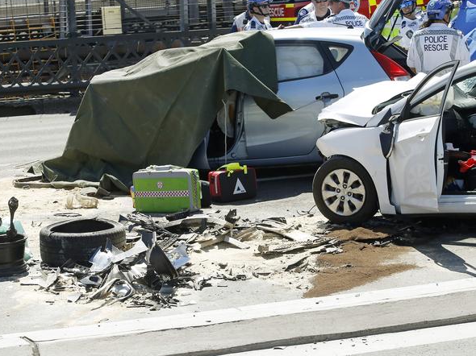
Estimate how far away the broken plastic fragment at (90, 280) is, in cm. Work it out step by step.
Endpoints: (80, 279), (102, 281)
Real span ≈ 16.1 cm
Apparent span = √((102 - 80)² + (281 - 279)²) = 22 px
Focal length ≈ 940 px
Depth = focal length × real span / apparent span = 940 × 16.1 / 22 = 687.9 cm
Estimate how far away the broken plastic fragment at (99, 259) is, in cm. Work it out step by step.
Endpoints: (89, 261), (111, 261)
Real span ≈ 17.2 cm
Apparent span = 111 - 89 = 22 px
Depth = focal length × real span / apparent span = 940 × 17.2 / 22 = 734.9 cm
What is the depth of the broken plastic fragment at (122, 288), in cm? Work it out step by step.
Endpoints: (115, 282), (131, 294)
Real span ≈ 14.0 cm
Apparent span = √((131 - 115)² + (294 - 282)²) = 20 px
Depth = focal length × real span / apparent span = 940 × 14.0 / 20 = 658.0 cm
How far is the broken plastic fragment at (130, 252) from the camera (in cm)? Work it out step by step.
Endpoints: (112, 262), (144, 244)
Real span ≈ 28.0 cm
Apparent span = √((144 - 112)² + (262 - 244)²) = 37 px
Depth = focal length × real span / apparent span = 940 × 28.0 / 37 = 711.4 cm
